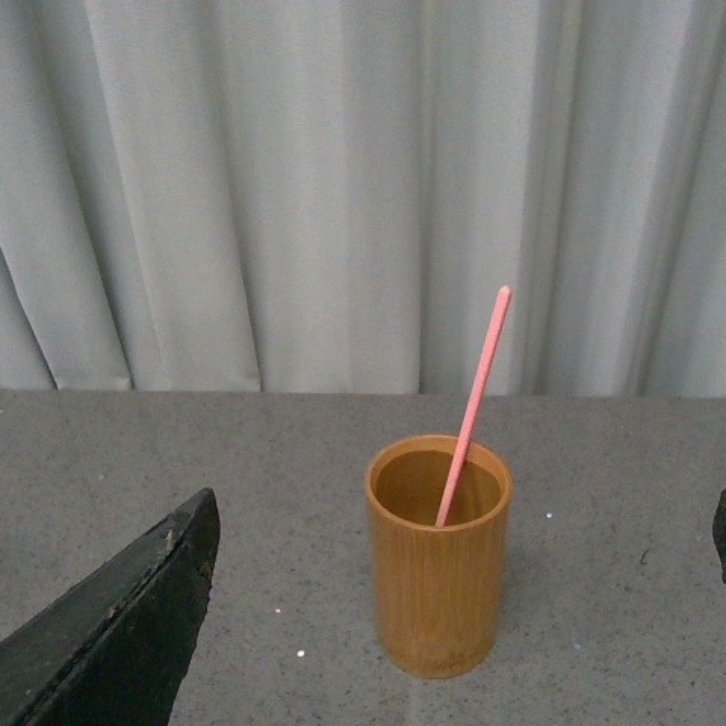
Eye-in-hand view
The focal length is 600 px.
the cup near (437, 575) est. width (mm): 73
